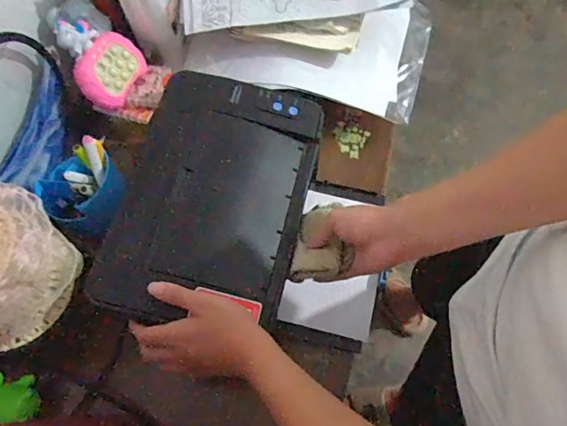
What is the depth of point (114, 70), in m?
0.710
